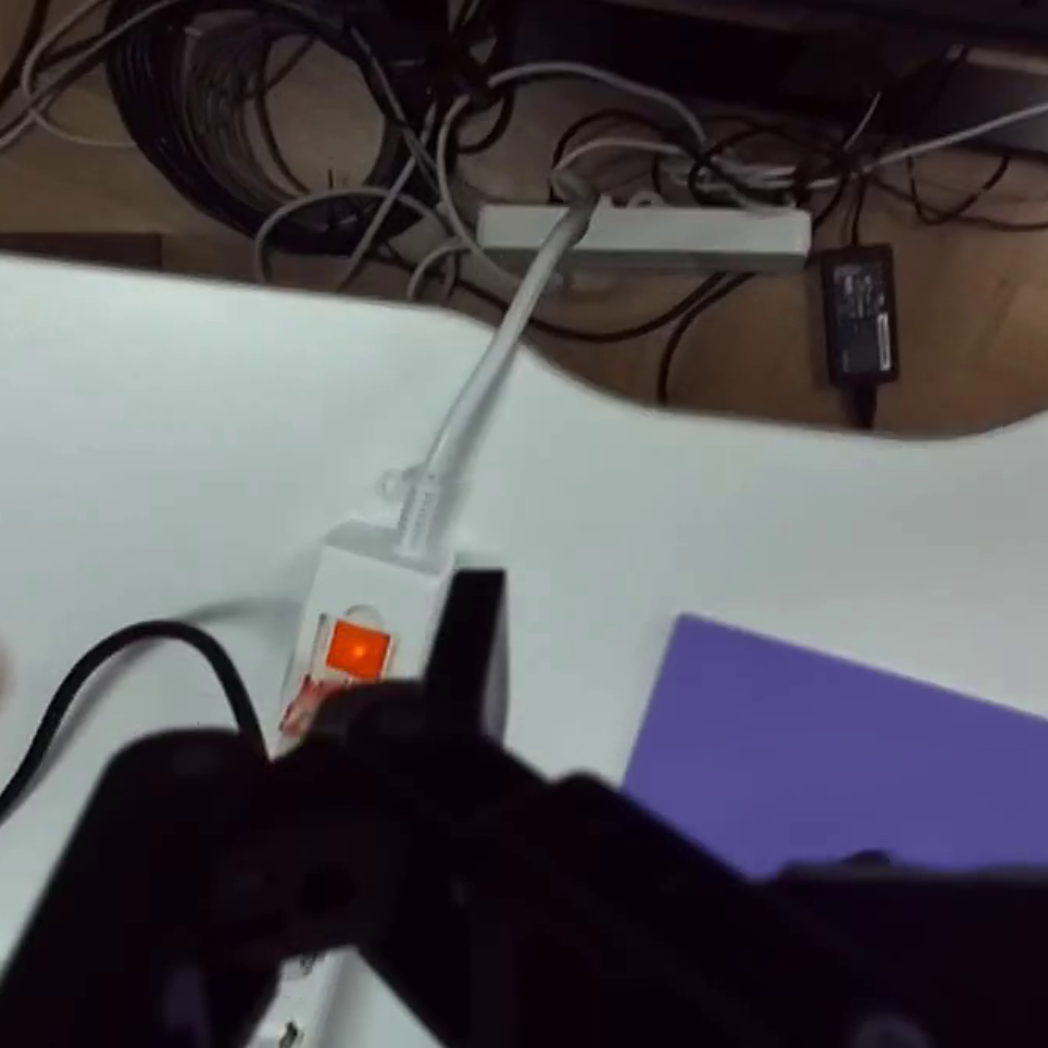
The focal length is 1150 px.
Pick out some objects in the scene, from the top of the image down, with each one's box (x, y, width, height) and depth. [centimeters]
- white power strip: [477, 204, 336, 69], 118.5 cm
- black power adapter: [816, 245, 85, 185], 120.3 cm
- white power strip: [253, 521, 199, 527], 43.8 cm

